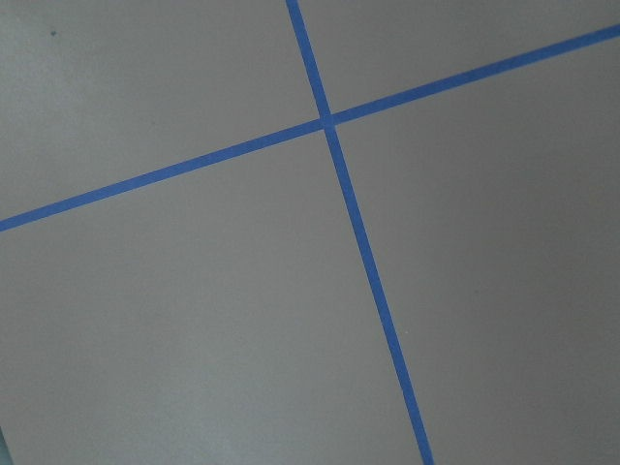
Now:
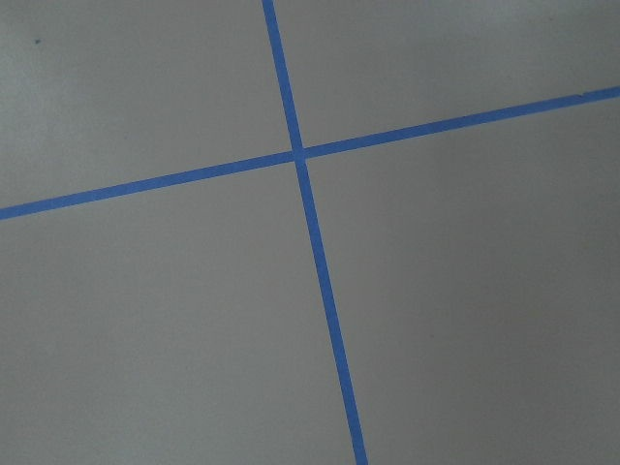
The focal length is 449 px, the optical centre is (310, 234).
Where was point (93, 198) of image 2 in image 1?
[132, 186]
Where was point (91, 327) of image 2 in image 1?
[149, 309]
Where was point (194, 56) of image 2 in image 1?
[209, 28]
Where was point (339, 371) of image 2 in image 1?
[386, 332]
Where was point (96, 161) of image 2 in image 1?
[129, 149]
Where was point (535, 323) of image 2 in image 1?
[583, 272]
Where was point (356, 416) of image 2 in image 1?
[406, 372]
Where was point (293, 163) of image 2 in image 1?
[322, 131]
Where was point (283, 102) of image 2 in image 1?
[306, 67]
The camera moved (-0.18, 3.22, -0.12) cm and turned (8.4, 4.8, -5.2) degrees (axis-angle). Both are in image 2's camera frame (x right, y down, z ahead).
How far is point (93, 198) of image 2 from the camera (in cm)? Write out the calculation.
Same point in image 1: (132, 186)
Lens distortion: small
Without the rotation = (132, 186) rotated by (-8.4, -4.8, 5.2) degrees = (91, 233)
Disparity in y = 233 - 198 = 35 px
Pixels from centre = 233 - 234 = -1 px
Depth = (focal length * move down - pixels from centre * move ahead) / disparity = (449 * 3.22 - (-1) * (-0.12)) / 35 = (1445.78 - 0.12) / 35 = 1445.66 / 35 = 41.3 cm
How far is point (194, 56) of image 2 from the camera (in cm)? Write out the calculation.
Same point in image 1: (209, 28)
Lens distortion: small
Without the rotation = (209, 28) rotated by (-8.4, -4.8, 5.2) degrees = (191, 90)
Disparity in y = 90 - 56 = 34 px
Pixels from centre = 90 - 234 = -144 px
Depth = (focal length * move down - pixels from centre * move ahead) / disparity = (449 * 3.22 - (-144) * (-0.12)) / 34 = (1445.78 - 17.28) / 34 = 1428.5 / 34 = 42.0 cm
